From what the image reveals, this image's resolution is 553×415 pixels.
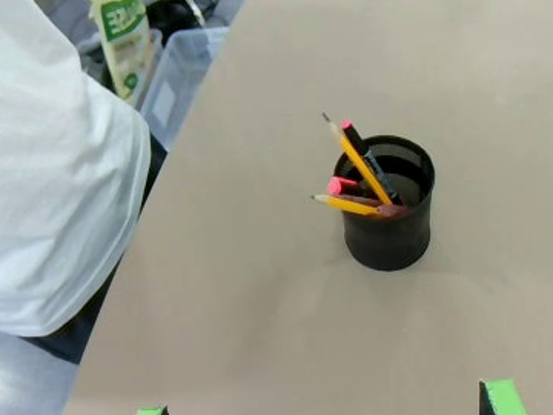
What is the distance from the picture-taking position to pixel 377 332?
1.586 feet

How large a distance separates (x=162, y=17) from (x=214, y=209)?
193.8cm

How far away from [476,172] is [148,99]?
57.70 inches

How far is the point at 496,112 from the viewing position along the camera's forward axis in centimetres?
57.7

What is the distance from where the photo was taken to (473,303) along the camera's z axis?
1.567 ft

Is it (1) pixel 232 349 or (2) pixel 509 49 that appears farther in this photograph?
(2) pixel 509 49

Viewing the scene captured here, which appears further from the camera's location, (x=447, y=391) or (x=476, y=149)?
(x=476, y=149)

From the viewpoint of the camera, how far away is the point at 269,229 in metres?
0.558

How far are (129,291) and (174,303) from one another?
53 millimetres

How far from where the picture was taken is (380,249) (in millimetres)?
478

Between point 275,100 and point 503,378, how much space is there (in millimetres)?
393

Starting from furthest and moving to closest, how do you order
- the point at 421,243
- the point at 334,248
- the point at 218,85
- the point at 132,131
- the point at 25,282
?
the point at 132,131
the point at 218,85
the point at 25,282
the point at 334,248
the point at 421,243

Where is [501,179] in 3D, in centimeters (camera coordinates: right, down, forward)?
(22.8, -3.1, 53.5)

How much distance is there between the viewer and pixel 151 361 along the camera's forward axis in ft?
1.680

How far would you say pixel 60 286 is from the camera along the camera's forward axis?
0.660m

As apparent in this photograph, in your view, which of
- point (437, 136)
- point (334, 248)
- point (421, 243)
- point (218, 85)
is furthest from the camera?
point (218, 85)

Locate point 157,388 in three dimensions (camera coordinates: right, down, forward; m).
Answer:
(-0.114, 0.167, 0.497)

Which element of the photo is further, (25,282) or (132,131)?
(132,131)

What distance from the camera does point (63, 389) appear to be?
1542 millimetres

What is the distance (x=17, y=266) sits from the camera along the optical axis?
0.606m

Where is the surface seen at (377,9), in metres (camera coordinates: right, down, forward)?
(0.128, -0.260, 0.693)

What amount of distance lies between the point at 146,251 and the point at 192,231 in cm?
5.3

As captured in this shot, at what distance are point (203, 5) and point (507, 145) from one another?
1.961 meters
